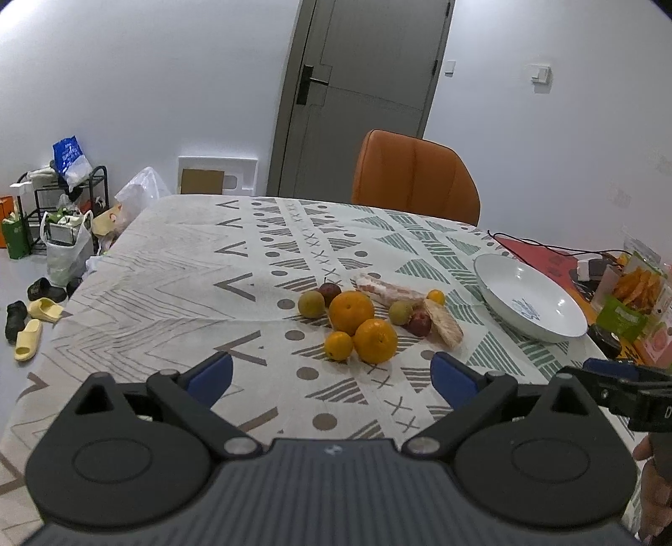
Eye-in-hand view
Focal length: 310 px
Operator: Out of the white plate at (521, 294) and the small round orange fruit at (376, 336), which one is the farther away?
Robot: The white plate.
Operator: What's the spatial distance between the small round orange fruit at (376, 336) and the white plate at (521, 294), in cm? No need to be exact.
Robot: About 31 centimetres.
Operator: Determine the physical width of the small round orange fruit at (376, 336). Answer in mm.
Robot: About 36 millimetres.
